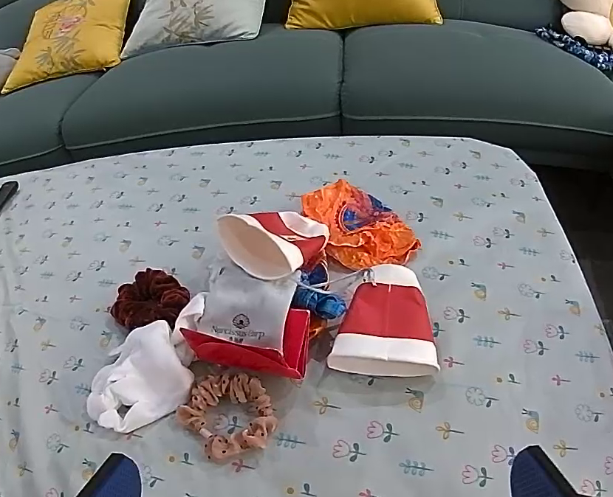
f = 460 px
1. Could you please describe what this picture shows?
A small pile of items, including red and white cup-shaped objects, scrunchies, a white cloth-like item and a crumpled orange item, sits on a patterned cover in front of a dark green sofa with cushions.
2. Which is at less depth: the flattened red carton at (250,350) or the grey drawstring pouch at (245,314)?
The flattened red carton
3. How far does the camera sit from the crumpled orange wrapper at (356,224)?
About 486 mm
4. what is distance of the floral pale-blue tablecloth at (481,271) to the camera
About 427 mm
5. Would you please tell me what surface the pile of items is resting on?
The items are resting on a flat surface covered with a pale cloth that has a small floral print.
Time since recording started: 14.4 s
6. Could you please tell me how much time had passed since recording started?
14.4 seconds had passed since recording started.
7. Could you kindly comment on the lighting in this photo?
The scene is lit well enough for the objects and their colours to be seen clearly.
